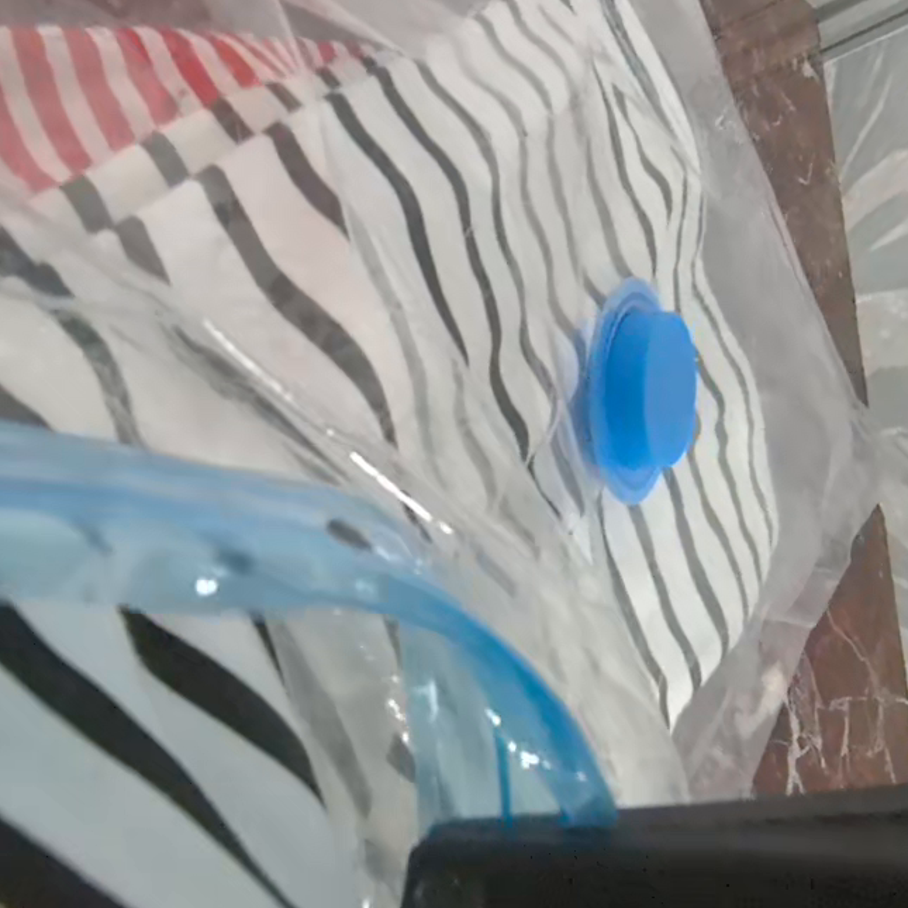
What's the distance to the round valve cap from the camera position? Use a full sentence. The round valve cap sits 265 mm from the camera.
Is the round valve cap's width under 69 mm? yep
